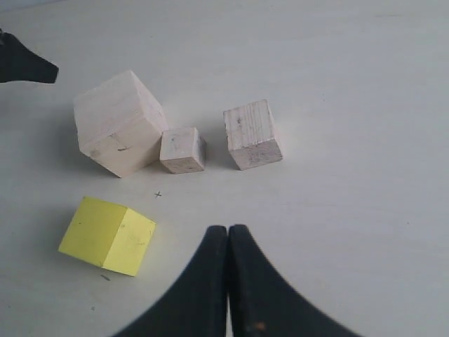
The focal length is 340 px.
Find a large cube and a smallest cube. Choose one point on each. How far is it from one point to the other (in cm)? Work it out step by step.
Large cube: pixel (121, 122), depth ≈ 37.2 cm
Smallest cube: pixel (183, 147), depth ≈ 38.0 cm
Difference in the image plane ≈ 7.1 cm
Depth difference = 38.0 - 37.2 = 0.8 cm
Distance = sqrt(difference in the image plane^2 + depth difference^2) = sqrt(7.1^2 + 0.8^2) = 7.1 cm
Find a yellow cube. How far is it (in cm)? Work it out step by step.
Location: (108, 235)
Edge pixels: (71, 220), (145, 250)
Span in pixels = sqrt((145 - 71)^2 + (250 - 220)^2) = 80 px
Real span ≈ 8.2 cm
Distance from the camera = focal length * real span / span in pixels = 340 * 8.2 / 80 = 34.8 cm
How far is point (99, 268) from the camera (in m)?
0.39
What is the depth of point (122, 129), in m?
0.37
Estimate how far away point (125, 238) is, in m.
0.35
